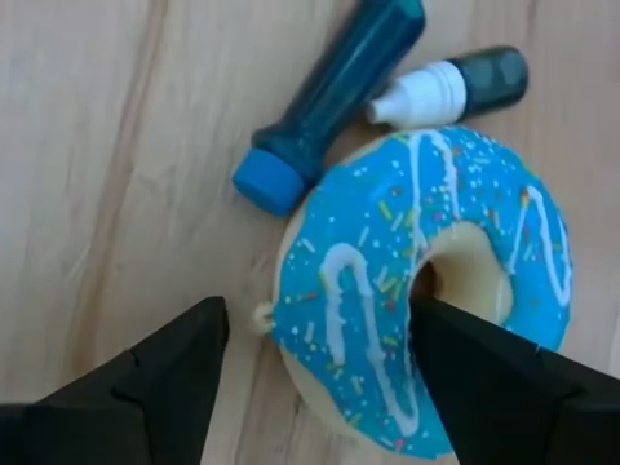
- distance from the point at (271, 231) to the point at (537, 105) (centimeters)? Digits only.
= 9.2
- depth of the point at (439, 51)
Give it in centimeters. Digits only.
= 11.7
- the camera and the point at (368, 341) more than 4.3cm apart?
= Yes.
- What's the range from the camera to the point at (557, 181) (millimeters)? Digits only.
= 136
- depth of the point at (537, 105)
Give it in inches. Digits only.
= 5.2
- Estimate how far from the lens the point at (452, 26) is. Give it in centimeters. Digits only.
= 11.9
